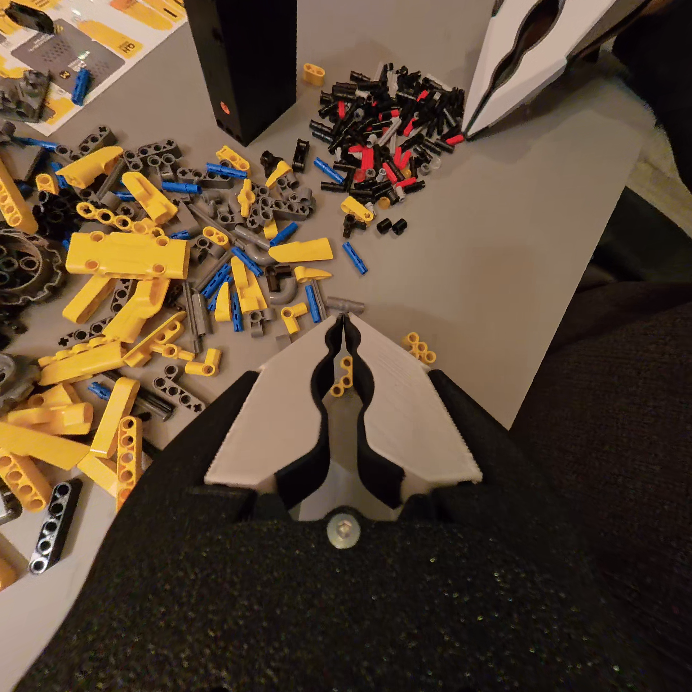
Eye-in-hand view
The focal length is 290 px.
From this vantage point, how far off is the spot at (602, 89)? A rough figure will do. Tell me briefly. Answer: Along the camera's viewing axis, the spot at (602, 89) is 27 centimetres out.
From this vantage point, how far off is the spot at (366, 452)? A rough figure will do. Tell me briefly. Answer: Along the camera's viewing axis, the spot at (366, 452) is 7 centimetres out.
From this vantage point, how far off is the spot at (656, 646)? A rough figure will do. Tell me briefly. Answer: Along the camera's viewing axis, the spot at (656, 646) is 13 centimetres out.
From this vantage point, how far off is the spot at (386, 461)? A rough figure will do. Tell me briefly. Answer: Along the camera's viewing axis, the spot at (386, 461) is 7 centimetres out.
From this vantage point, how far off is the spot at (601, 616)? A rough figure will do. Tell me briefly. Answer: Along the camera's viewing axis, the spot at (601, 616) is 5 centimetres out.
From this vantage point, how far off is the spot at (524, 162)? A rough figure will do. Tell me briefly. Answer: Along the camera's viewing axis, the spot at (524, 162) is 24 centimetres out.
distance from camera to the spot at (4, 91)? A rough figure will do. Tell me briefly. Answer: Measured from the camera, the spot at (4, 91) is 16 centimetres away.
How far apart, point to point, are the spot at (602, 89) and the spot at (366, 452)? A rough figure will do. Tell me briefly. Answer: From the spot at (602, 89) to the spot at (366, 452) it is 40 centimetres.
